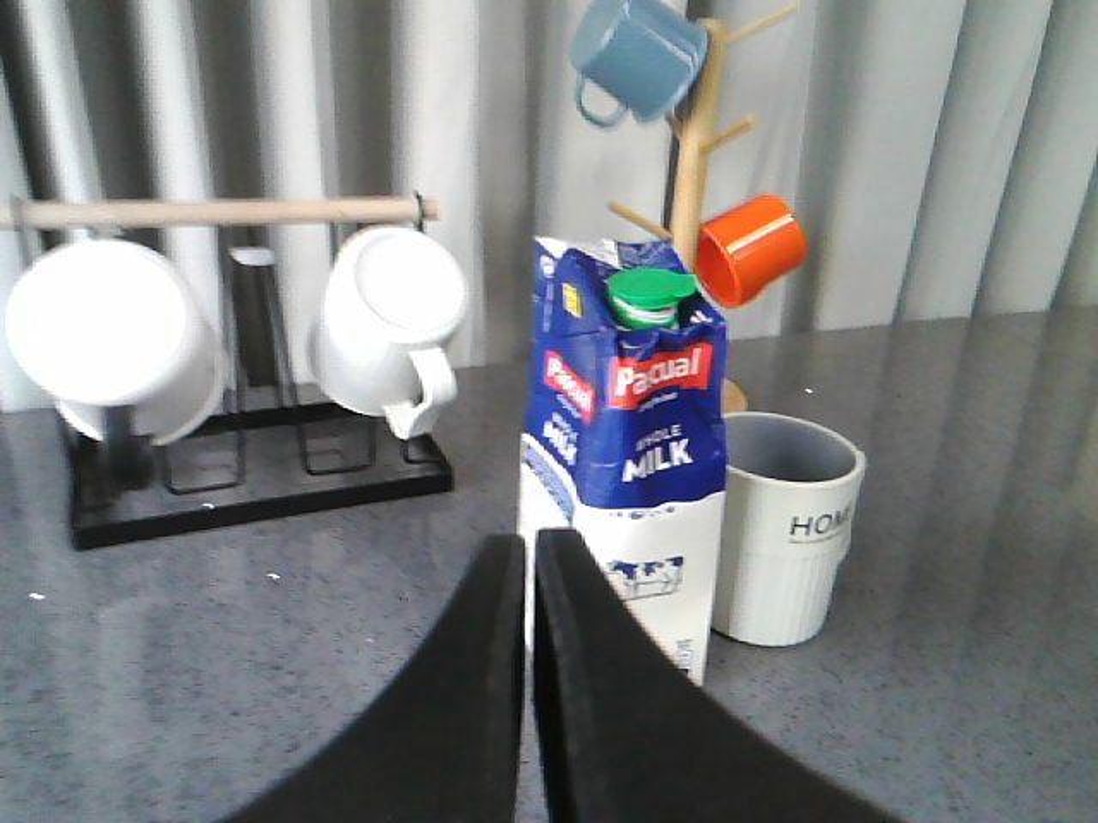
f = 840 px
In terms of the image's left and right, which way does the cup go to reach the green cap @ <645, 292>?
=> left
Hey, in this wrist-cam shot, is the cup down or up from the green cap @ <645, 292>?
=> down
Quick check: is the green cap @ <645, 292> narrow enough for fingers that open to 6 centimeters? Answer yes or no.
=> yes
